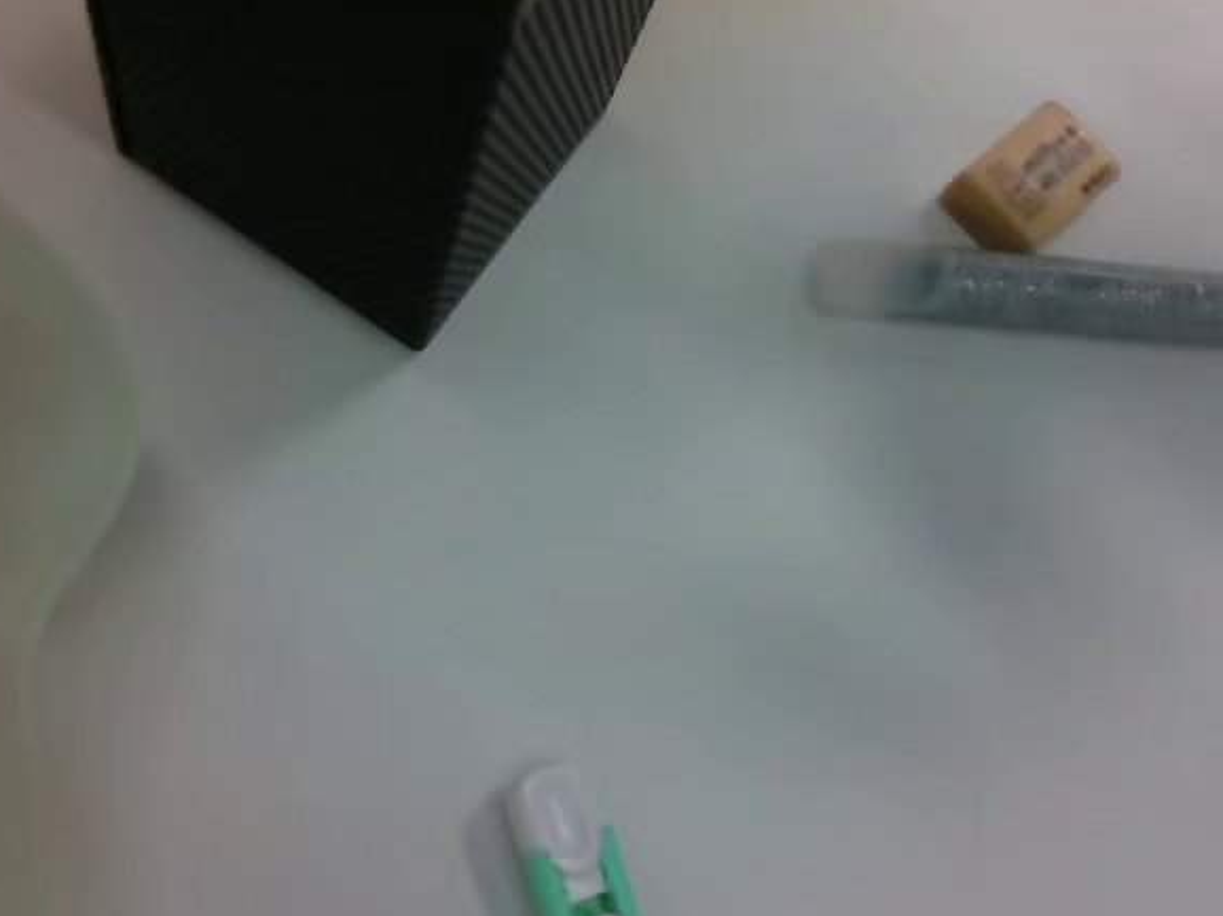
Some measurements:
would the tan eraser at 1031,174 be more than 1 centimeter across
yep
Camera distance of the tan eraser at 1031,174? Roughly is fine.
approximately 28 centimeters
